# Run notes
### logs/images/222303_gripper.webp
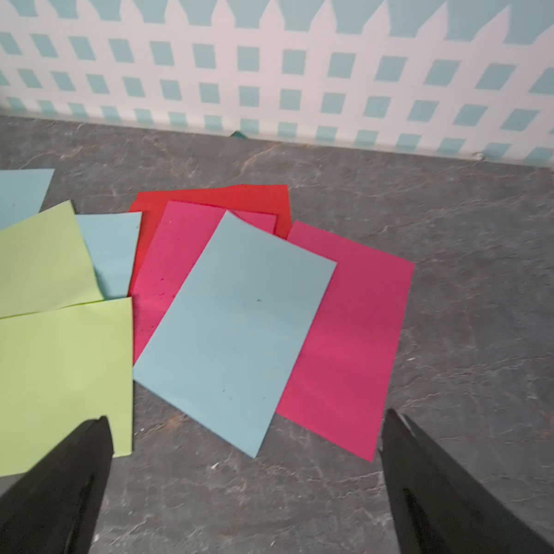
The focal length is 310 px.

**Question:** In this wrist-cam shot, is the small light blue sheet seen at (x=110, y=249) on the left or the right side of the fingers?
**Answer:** Left

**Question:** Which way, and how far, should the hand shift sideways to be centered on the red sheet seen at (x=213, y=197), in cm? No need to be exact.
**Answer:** 4 cm left

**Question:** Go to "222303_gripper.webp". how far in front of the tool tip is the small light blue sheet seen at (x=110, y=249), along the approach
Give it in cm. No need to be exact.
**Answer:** Roughly 30 cm

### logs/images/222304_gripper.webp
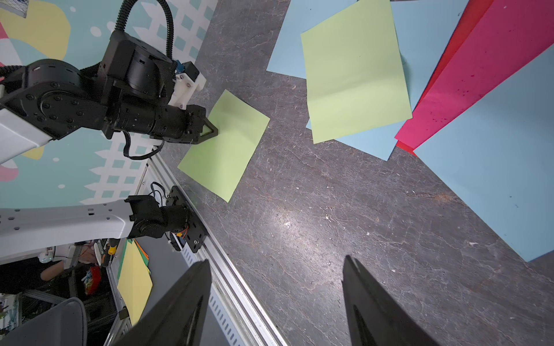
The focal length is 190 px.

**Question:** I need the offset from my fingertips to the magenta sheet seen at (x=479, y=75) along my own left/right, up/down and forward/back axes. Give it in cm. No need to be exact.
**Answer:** 25 cm right / 8 cm up / 20 cm forward

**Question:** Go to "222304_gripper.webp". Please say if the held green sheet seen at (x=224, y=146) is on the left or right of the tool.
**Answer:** Left

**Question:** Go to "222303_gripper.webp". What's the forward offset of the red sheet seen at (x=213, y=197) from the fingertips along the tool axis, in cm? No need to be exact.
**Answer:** Roughly 36 cm

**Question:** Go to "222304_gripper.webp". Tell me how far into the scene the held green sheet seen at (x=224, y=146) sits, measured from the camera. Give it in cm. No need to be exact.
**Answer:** Roughly 49 cm

